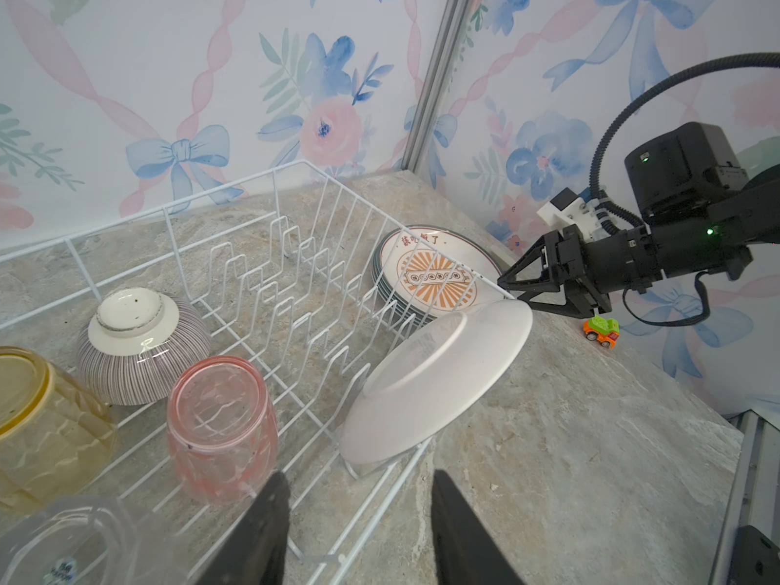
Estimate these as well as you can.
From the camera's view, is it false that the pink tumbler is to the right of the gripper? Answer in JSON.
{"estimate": "yes"}
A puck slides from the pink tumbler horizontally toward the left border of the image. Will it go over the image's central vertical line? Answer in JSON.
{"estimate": "no"}
